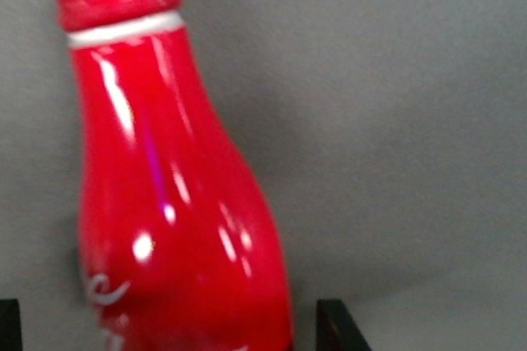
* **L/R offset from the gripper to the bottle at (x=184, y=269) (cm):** 0.7 right
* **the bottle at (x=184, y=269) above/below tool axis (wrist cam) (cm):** 2.4 up
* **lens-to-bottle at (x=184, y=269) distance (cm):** 12.5
